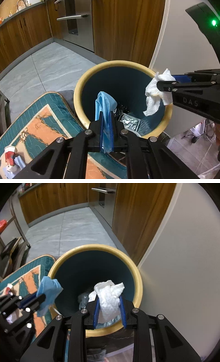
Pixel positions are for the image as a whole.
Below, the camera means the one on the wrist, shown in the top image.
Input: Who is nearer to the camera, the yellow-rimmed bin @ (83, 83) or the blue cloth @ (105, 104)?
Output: The blue cloth
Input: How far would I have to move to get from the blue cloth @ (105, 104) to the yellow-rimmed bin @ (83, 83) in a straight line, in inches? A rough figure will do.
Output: About 5 in
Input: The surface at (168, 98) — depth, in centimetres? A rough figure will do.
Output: About 14 cm
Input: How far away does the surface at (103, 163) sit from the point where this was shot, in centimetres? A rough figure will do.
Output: About 14 cm
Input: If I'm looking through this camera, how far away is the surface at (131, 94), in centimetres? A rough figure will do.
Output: About 37 cm
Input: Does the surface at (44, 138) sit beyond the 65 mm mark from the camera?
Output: Yes
